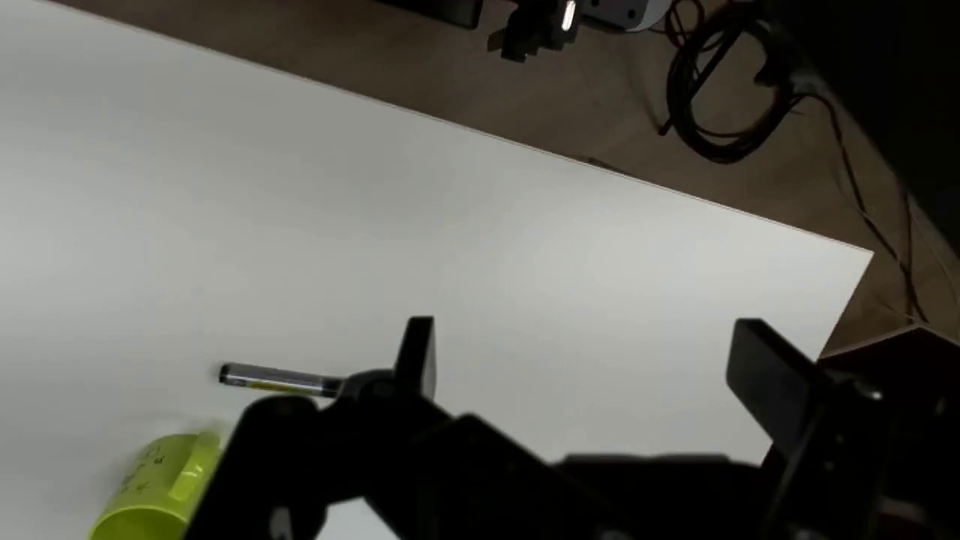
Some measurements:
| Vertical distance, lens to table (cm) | 48 |
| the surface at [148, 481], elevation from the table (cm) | 7 |
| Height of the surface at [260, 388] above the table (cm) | 2 |
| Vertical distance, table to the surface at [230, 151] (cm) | 0 |
